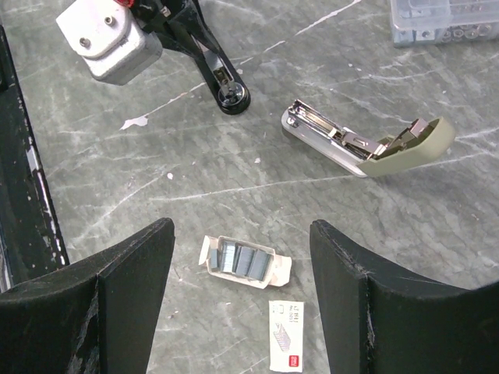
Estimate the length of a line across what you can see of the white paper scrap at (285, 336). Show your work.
True size ≈ 2.7 cm
Edges: (270, 336), (302, 336)
Apparent size = 302 - 270 = 32 px
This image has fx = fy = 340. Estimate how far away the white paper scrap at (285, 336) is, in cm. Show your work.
Depth = focal length · true size / apparent size = 340 · 2.7 / 32 = 28.7 cm
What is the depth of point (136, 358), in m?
0.105
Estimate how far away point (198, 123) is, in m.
0.374
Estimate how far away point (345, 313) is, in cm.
9.4
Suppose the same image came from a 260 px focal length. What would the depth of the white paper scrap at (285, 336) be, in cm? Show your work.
Depth = focal length · true size / apparent size = 260 · 2.7 / 32 = 21.9 cm
